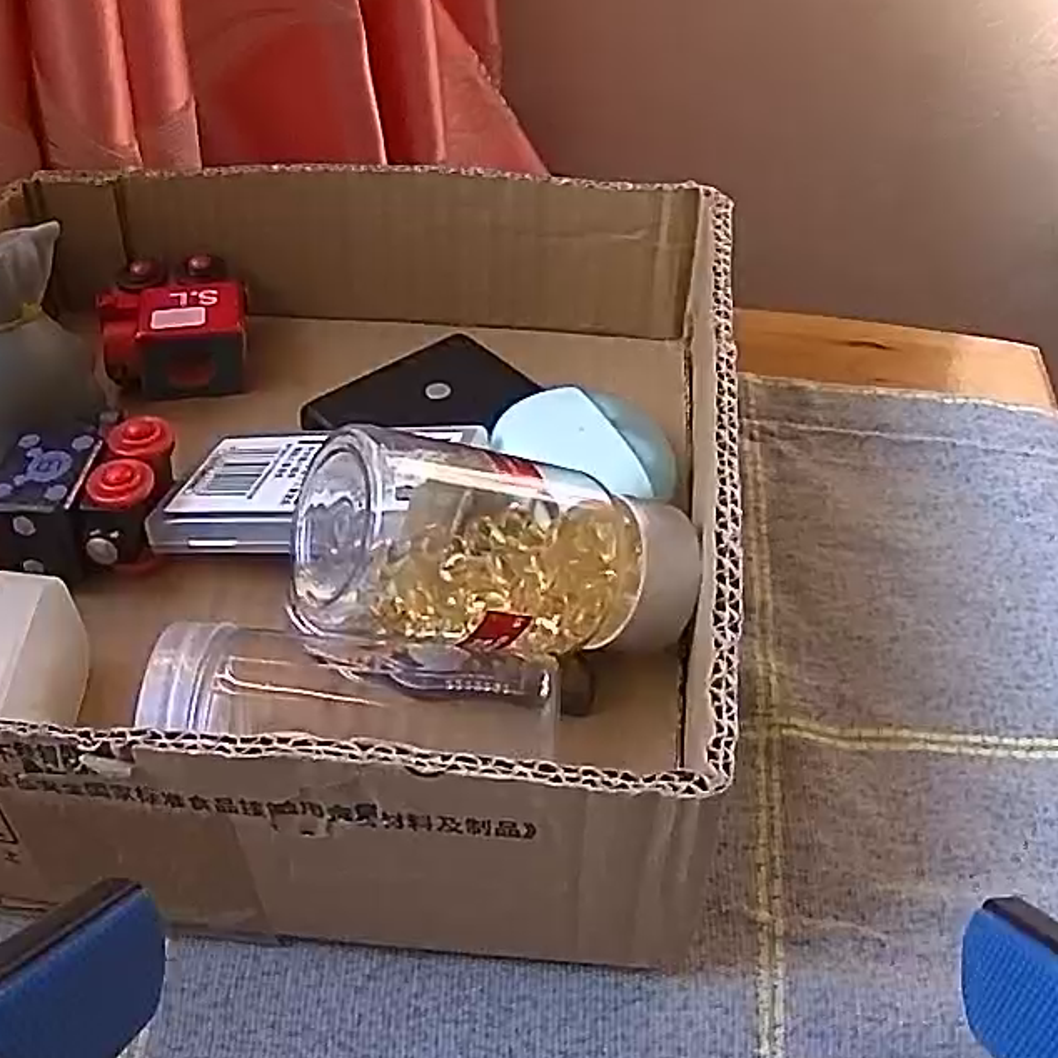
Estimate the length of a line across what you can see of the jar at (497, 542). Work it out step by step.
Actual span ≈ 4.8 cm
Edges: (485, 651), (508, 455)
Span in the image = √((508 − 485)² + (651 − 455)²) = 197 px
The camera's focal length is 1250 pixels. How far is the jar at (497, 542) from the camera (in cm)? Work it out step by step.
Depth = focal length × actual span ÷ span in the image = 1250 × 4.8 ÷ 197 = 30.5 cm
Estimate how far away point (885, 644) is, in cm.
36.0
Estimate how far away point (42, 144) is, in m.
0.53
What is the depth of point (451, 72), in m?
0.88
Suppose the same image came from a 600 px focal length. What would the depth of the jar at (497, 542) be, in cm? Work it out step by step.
Depth = focal length × actual span ÷ span in the image = 600 × 4.8 ÷ 197 = 14.6 cm
